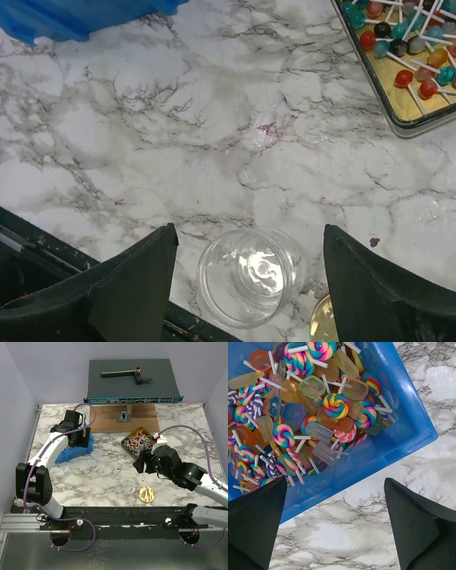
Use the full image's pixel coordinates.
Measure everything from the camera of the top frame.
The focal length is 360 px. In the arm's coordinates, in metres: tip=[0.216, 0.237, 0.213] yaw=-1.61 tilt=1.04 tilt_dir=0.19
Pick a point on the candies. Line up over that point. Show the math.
Candies: at (442, 29)
Spot straight below the gripper: (333, 233)
Error right in the picture ≈ 0.102 m
Error up in the picture ≈ 0.167 m
Picture right, in the arm's axes = (cos(yaw), sin(yaw)) = (cos(-1.61), sin(-1.61)) = (-0.039, -0.999)
Picture up, in the arm's axes = (-sin(yaw), cos(yaw)) = (0.999, -0.039)
Move = error right × picture right + error up × picture up = 0.102 × (-0.039, -0.999) + 0.167 × (0.999, -0.039) = (0.163, -0.108) m
Target = tip + move = (0.216, 0.237) + (0.163, -0.108) = (0.379, 0.129) m
Distance to move = √(0.163² + (-0.108)²) = 0.196 m
Lined up to begin with (within 0.02 m)? 0.196 ≥ 0.02, so no
